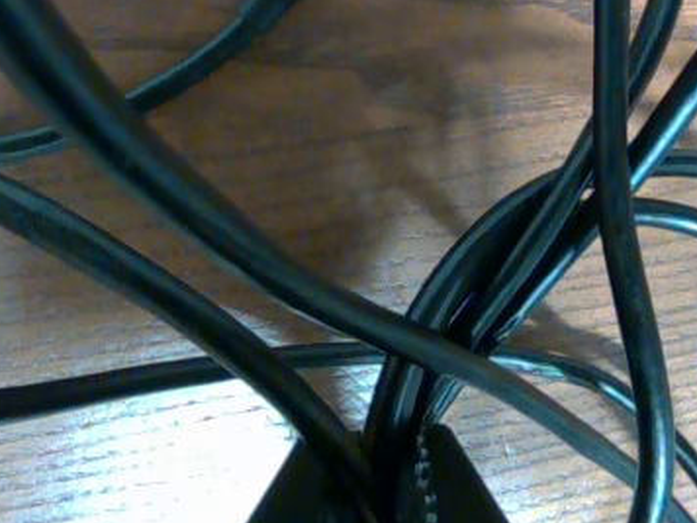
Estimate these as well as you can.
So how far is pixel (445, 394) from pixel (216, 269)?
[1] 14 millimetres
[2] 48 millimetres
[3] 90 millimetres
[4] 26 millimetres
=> 2
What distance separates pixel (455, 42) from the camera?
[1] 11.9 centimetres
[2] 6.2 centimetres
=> 1
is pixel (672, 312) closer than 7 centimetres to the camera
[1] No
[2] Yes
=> 1
